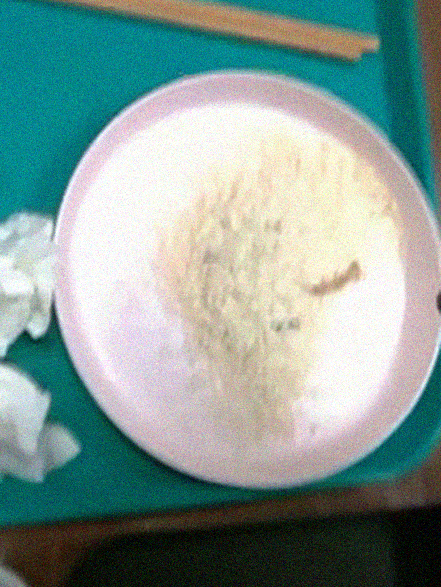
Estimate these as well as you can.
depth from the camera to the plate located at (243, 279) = 32 cm
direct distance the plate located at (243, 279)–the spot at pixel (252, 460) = 8 cm
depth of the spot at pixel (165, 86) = 33 cm
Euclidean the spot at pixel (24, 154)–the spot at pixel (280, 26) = 15 cm
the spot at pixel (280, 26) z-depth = 35 cm
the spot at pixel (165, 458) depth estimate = 29 cm
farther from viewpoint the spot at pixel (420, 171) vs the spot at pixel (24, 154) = the spot at pixel (420, 171)
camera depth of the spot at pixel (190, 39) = 33 cm
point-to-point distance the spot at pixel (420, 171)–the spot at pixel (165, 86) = 14 cm
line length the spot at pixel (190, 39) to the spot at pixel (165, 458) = 20 cm
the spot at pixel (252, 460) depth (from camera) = 30 cm
